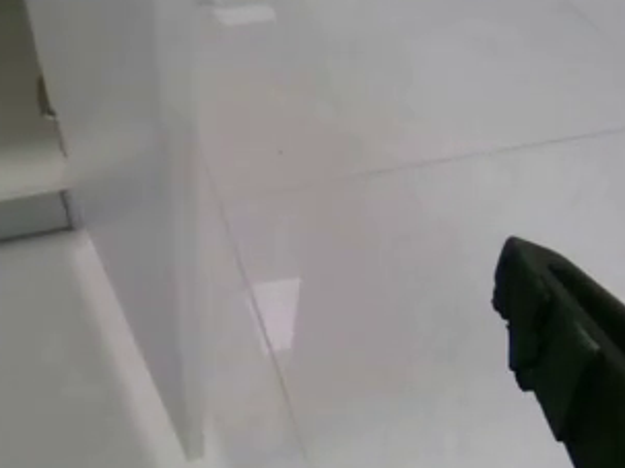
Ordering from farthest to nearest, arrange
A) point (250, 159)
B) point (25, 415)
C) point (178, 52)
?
point (250, 159) > point (25, 415) > point (178, 52)

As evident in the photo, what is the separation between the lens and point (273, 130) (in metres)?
1.061

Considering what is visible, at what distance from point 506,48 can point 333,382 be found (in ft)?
2.422

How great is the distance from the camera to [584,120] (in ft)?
3.685

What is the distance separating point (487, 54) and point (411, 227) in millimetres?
437

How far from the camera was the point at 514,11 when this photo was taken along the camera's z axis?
1.314 meters

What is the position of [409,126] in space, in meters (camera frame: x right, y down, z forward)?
(0.142, -0.164, 1.087)

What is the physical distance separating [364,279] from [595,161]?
419mm

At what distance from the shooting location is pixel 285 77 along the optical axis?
1154mm

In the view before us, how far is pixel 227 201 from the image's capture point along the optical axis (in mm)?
949

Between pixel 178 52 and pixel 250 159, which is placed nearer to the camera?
pixel 178 52

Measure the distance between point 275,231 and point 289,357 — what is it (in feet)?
0.646

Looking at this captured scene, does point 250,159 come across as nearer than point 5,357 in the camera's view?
No

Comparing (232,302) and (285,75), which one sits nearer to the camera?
(232,302)

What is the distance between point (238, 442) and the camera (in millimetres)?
712

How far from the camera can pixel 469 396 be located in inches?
30.73

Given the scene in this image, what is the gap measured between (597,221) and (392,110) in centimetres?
33.8

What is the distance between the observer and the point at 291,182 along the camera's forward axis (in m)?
0.986

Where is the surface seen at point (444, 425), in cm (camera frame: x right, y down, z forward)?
(14.0, 21.0, 75.5)

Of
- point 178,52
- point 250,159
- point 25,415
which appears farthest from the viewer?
point 250,159

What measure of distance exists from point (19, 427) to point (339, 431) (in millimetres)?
350

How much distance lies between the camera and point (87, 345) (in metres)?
0.758

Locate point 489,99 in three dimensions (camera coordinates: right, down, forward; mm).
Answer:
(272, -211, 1140)
